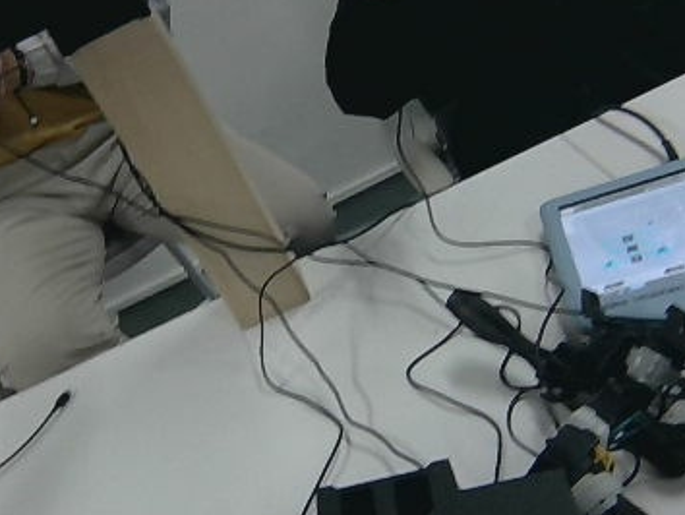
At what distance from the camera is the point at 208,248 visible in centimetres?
98.9

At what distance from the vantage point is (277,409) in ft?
3.02

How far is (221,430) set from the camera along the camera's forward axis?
0.92 meters

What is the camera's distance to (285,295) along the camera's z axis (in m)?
1.01

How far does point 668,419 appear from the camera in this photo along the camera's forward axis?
2.292ft

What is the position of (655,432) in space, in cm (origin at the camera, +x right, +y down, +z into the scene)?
(23.1, 13.0, 69.9)

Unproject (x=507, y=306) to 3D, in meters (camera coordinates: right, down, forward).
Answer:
(0.163, 0.049, 0.914)

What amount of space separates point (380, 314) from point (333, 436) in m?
0.15

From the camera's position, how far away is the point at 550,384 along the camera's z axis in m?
0.79

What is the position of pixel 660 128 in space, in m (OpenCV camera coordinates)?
(0.350, -0.143, 1.025)

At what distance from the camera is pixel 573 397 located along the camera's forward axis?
0.77 meters

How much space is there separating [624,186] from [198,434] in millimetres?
508

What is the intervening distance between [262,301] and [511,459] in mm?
347

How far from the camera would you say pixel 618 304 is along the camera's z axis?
845mm

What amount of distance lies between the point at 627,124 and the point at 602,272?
0.24 meters

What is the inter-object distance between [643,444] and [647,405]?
1.14 inches

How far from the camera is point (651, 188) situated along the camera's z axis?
3.085 feet

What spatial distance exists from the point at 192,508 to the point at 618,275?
459mm
